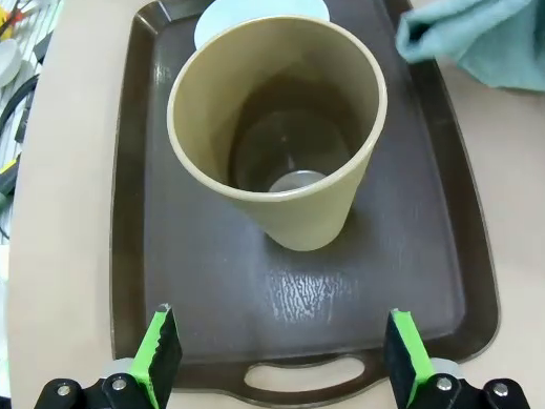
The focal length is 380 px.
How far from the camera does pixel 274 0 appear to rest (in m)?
0.302

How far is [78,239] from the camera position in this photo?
328mm

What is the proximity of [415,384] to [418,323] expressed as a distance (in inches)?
7.03

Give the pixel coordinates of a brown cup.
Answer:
(283, 128)

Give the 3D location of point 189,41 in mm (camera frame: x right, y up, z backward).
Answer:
(-86, 169, -364)

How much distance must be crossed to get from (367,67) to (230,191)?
75mm

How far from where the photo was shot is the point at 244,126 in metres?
0.214

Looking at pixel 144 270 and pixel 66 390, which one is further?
pixel 144 270

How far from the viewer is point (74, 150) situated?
0.360 meters

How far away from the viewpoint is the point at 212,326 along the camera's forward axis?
10.90 inches

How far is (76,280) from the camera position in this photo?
0.316 m

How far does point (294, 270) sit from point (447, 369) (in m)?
0.187

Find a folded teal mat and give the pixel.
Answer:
[503,23]

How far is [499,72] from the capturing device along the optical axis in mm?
281

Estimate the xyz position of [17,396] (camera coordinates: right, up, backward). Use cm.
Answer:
(-26.1, -19.4, -29.0)

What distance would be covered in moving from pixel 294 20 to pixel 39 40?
2.527 ft

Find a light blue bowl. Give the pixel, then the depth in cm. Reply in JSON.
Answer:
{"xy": [256, 3], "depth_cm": 30.3}

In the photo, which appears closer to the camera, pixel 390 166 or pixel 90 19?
pixel 390 166

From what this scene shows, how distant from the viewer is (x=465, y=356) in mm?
225

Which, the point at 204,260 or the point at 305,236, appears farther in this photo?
the point at 204,260
